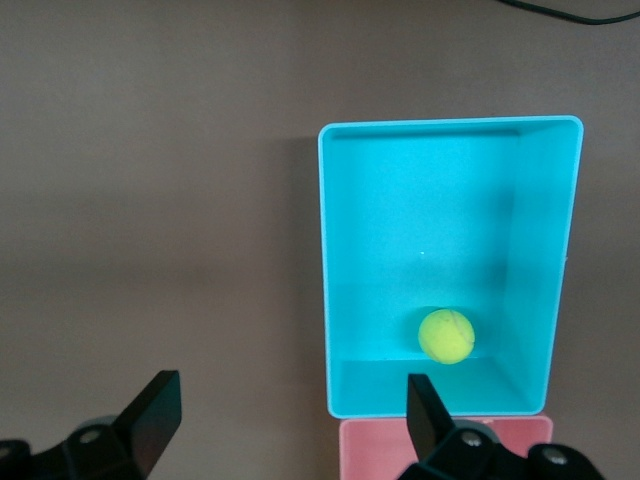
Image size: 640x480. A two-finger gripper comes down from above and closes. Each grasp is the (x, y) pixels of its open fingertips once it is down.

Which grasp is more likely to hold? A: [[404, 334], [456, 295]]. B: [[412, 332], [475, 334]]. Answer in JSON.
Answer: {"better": "B", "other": "slips"}

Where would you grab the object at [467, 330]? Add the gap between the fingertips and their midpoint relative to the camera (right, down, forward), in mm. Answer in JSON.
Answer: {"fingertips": [[413, 349], [475, 316]], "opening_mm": 87, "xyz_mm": [152, 114, 481]}

